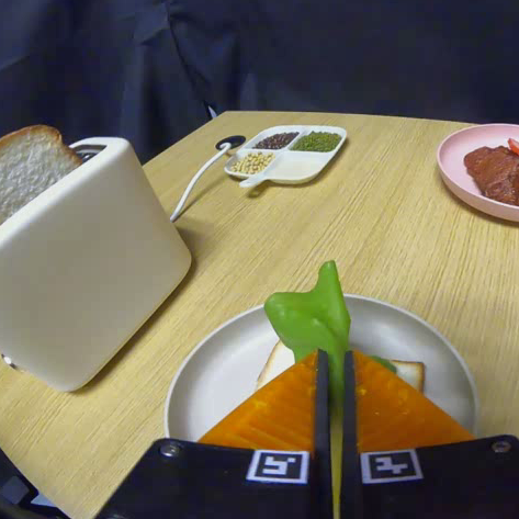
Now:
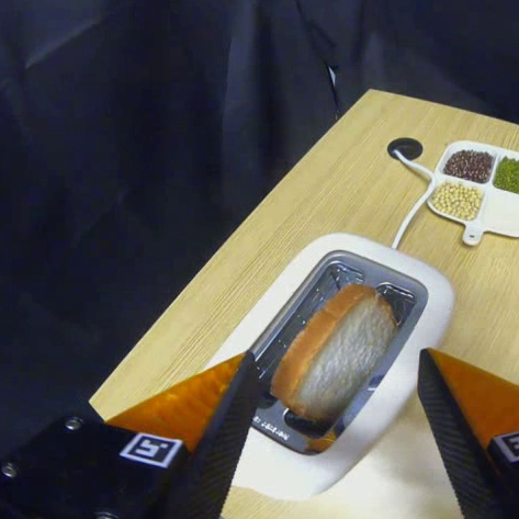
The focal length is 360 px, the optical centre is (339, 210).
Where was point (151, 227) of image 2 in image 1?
hidden
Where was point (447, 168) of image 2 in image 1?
[255, 145]
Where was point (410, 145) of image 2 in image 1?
[237, 139]
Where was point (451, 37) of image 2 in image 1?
[294, 57]
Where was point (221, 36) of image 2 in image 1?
[115, 77]
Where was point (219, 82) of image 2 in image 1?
[113, 116]
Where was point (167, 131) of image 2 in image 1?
hidden
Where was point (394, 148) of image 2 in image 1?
[222, 143]
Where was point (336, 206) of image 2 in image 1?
[160, 186]
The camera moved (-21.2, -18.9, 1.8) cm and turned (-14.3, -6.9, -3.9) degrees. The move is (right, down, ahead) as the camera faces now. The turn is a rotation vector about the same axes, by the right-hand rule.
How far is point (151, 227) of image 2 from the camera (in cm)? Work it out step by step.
In image 1: hidden, so can't triangulate
Depth ≈ 72.9 cm
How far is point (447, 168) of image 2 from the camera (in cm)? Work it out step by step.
In image 1: (255, 145)
Lens distortion: too large to triangulate
Depth ≈ 50.3 cm
